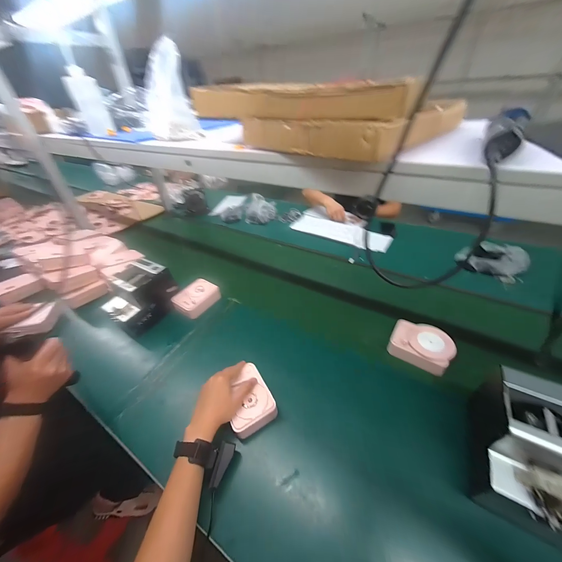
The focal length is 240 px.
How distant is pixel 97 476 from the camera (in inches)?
28.40

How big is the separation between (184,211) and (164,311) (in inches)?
31.36

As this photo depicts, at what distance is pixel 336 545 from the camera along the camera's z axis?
563 millimetres

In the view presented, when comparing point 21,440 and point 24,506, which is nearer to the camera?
point 21,440

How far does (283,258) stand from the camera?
1129 mm

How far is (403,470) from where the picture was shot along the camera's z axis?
1.786 feet

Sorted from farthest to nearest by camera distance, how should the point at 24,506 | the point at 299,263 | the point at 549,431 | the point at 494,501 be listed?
the point at 299,263
the point at 24,506
the point at 494,501
the point at 549,431

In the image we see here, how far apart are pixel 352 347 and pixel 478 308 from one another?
13.15 inches

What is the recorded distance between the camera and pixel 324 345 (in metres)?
0.734

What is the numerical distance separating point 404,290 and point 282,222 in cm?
65.3

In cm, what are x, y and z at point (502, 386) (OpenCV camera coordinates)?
(36.4, 17.3, 39.3)

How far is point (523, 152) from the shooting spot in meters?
0.346

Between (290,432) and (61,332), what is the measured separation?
0.746 meters

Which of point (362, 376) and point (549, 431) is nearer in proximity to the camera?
point (549, 431)

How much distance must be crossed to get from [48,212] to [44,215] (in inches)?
1.13

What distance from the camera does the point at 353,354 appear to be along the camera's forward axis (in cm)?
68.6

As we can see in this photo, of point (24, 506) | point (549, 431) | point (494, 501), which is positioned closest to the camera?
point (549, 431)

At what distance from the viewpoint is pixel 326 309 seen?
29.28 inches

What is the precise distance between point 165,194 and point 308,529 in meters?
1.513

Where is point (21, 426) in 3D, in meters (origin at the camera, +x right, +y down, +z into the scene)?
(-0.468, 0.262, 0.432)

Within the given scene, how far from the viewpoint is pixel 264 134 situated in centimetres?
42.2

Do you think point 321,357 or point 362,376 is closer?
point 362,376

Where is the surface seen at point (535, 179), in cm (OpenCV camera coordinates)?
(35.1, -14.1, 33.0)
